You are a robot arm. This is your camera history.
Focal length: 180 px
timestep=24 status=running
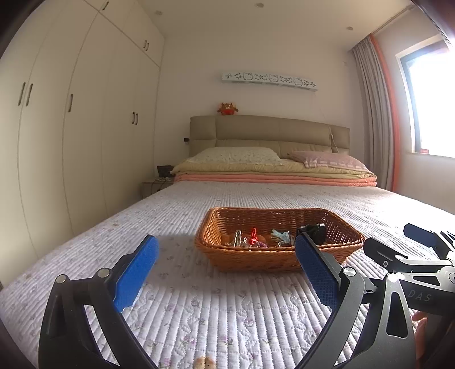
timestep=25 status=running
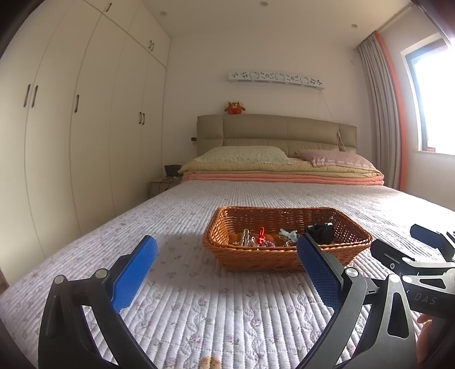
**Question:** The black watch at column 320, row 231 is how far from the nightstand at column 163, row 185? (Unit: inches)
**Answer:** It's about 65.6 in.

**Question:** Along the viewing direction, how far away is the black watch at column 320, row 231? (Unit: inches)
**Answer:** Somewhere near 11.3 in.

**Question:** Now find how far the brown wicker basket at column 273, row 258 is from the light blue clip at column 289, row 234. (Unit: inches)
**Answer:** I get 4.4 in.

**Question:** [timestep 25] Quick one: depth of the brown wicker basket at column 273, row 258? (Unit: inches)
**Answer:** Close to 8.8 in.

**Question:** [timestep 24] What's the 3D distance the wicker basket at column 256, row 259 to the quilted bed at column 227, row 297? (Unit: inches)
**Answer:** 2.7 in or so.

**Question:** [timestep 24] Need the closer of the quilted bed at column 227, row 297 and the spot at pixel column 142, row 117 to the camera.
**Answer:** Looks like the quilted bed at column 227, row 297.

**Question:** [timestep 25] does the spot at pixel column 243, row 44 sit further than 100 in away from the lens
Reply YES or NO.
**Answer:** NO

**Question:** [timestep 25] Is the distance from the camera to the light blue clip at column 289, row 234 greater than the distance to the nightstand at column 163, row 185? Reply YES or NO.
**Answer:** NO

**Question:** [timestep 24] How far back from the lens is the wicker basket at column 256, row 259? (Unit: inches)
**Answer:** Looks like 9.1 in.

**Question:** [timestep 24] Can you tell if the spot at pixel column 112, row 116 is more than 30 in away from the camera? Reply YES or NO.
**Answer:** YES

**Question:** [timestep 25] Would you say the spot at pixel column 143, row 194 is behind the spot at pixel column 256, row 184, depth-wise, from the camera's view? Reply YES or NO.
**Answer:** YES

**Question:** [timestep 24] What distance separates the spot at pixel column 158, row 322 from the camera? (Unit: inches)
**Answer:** Maybe 5.8 in.

